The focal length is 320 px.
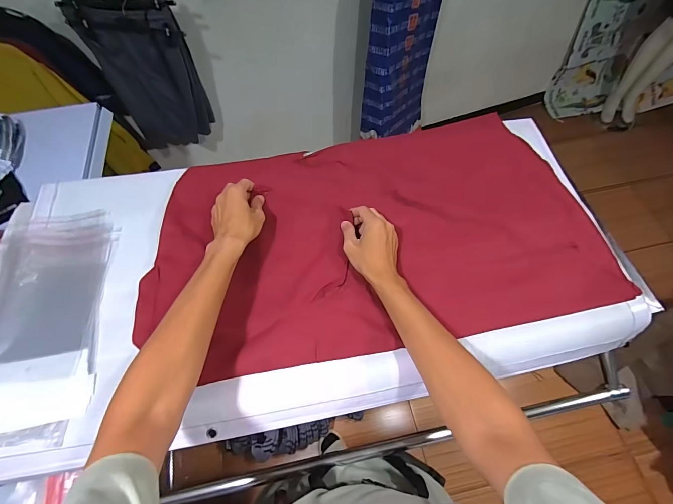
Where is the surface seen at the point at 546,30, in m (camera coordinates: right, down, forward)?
(1.153, -1.214, 1.772)

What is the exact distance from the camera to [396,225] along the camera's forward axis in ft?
1.88

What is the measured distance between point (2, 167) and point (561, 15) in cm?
243.6

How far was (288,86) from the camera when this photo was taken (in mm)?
1563

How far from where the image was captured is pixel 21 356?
476 millimetres

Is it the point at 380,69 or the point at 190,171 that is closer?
the point at 190,171

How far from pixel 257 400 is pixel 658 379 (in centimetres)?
152.2

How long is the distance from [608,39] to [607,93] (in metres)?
0.31

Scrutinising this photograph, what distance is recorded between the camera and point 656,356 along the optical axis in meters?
1.19

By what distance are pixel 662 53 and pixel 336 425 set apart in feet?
8.17

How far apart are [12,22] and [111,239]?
1012 millimetres

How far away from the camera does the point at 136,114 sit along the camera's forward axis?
4.017 feet

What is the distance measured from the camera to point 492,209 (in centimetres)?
56.3

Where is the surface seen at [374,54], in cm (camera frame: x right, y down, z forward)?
(15.7, -80.6, 131.7)

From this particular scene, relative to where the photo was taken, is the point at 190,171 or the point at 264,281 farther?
the point at 190,171

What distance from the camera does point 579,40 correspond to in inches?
71.36

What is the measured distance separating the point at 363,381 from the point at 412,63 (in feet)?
4.88

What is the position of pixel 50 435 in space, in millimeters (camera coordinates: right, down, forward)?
(-378, 244, 428)

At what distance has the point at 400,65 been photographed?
1400 mm

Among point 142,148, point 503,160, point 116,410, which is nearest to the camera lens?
point 116,410

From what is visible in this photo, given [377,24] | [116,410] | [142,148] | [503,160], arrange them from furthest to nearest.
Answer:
[142,148]
[377,24]
[503,160]
[116,410]

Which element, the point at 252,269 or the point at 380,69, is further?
the point at 380,69

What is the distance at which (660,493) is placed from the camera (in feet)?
3.79
